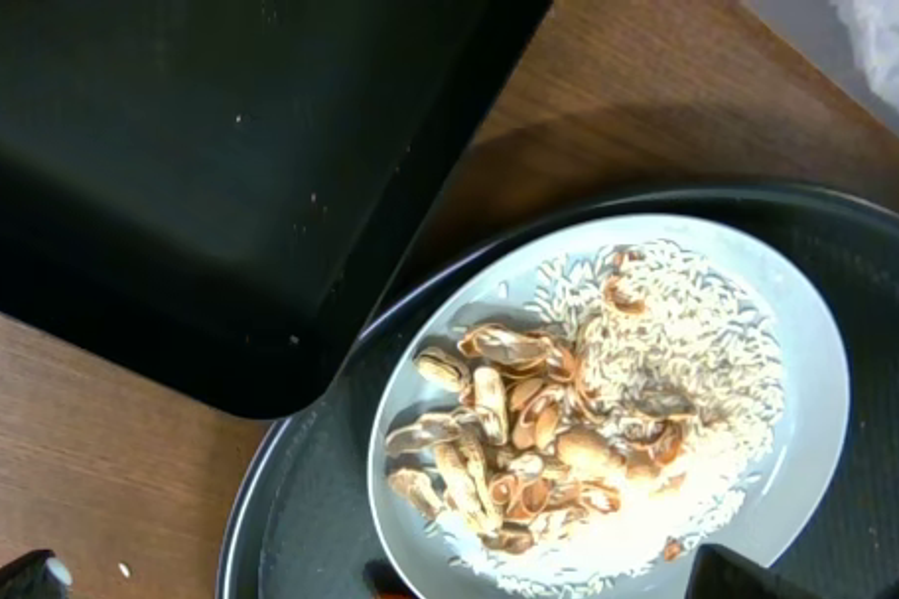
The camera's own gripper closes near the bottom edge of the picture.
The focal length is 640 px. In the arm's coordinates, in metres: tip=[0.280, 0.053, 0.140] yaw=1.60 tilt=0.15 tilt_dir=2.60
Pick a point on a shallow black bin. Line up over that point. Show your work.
Shallow black bin: at (144, 178)
Where the gripper would land: (350, 339)
Offset right in the picture ≈ -0.067 m
Offset up in the picture ≈ 0.049 m
Picture right, in the arm's axes = (cos(yaw), sin(yaw)) = (cos(1.60), sin(1.60)) = (-0.029, 1.000)
Picture up, in the arm's axes = (-sin(yaw), cos(yaw)) = (-1.000, -0.029)
Move = offset right × picture right + offset up × picture up = -0.067 × (-0.029, 1.000) + 0.049 × (-1.000, -0.029) = (-0.047, -0.068) m
Goal = tip + move = (0.280, 0.053) + (-0.047, -0.068) = (0.233, -0.015) m
Distance to move = √((-0.047)² + (-0.068)²) = 0.083 m
Already lined up (within 0.02 m)? 0.083 ≥ 0.02, so no
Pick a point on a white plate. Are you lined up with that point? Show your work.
White plate: at (809, 426)
Where the gripper would land: (350, 339)
Offset right in the picture ≈ 0.186 m
Offset up in the picture ≈ -0.045 m
Picture right, in the arm's axes = (cos(yaw), sin(yaw)) = (cos(1.60), sin(1.60)) = (-0.029, 1.000)
Picture up, in the arm's axes = (-sin(yaw), cos(yaw)) = (-1.000, -0.029)
Move = offset right × picture right + offset up × picture up = 0.186 × (-0.029, 1.000) + (-0.045) × (-1.000, -0.029) = (0.040, 0.187) m
Goal = tip + move = (0.280, 0.053) + (0.040, 0.187) = (0.320, 0.240) m
Distance to move = √(0.040² + 0.187²) = 0.191 m
Lined up (within 0.02 m)? 0.191 ≥ 0.02, so no
